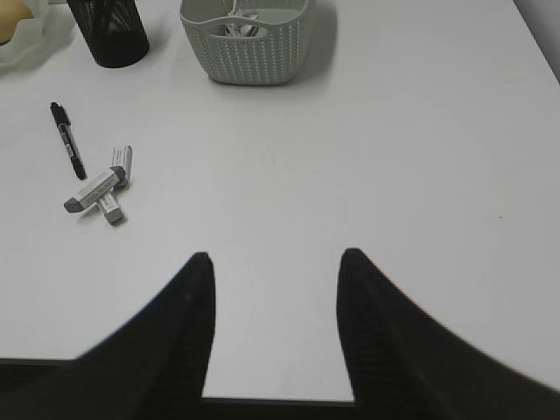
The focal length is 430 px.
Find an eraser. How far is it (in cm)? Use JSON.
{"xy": [114, 175], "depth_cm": 42.7}
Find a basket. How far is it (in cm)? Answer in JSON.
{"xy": [269, 57], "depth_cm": 48.9}
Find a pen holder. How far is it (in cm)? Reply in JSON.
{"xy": [109, 24], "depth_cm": 54.7}
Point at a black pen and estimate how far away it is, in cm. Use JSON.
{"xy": [61, 118], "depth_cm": 51.2}
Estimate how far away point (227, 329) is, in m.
0.343
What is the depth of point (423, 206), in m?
0.400
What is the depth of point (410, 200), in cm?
40.5
